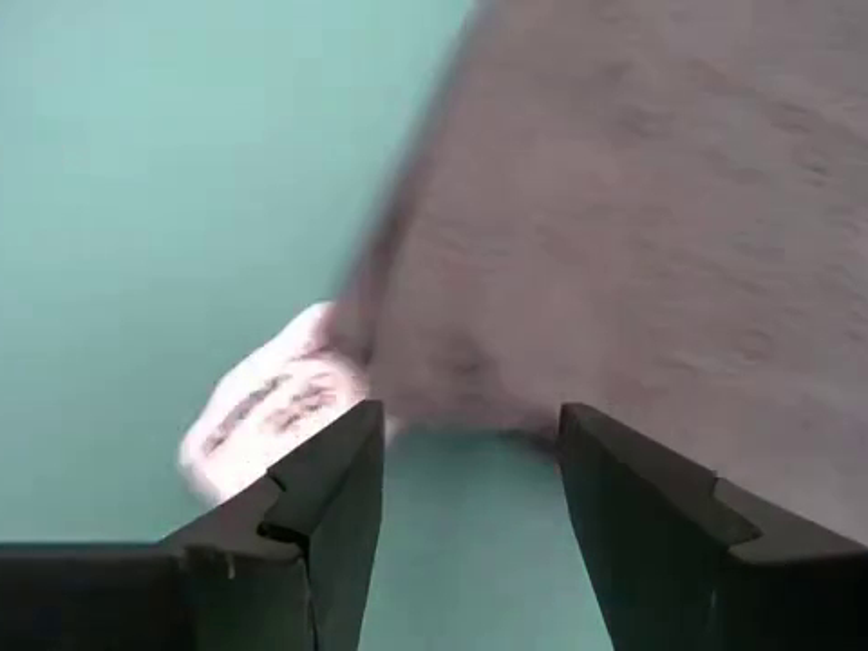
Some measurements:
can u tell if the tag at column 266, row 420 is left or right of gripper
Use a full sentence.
With respect to the fingers, the tag at column 266, row 420 is located on the left.
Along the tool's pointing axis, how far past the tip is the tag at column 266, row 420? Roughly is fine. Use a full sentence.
In the gripper's forward direction, the gap from the tips to the tag at column 266, row 420 measures 28 mm.
